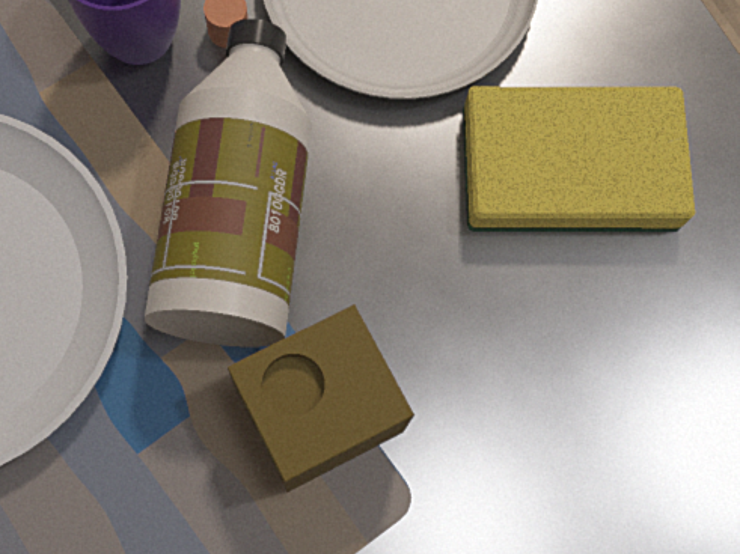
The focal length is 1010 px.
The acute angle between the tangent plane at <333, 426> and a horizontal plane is 0 degrees.
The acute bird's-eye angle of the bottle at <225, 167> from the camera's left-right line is 84 degrees.
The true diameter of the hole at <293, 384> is 2.8cm.
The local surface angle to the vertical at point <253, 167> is 71 degrees.
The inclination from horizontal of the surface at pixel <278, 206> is 46 degrees.
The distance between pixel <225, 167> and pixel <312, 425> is 12.6cm.
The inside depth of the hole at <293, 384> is 0.7cm.
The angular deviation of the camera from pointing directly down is 17 degrees.
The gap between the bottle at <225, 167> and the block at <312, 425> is 0.5cm.
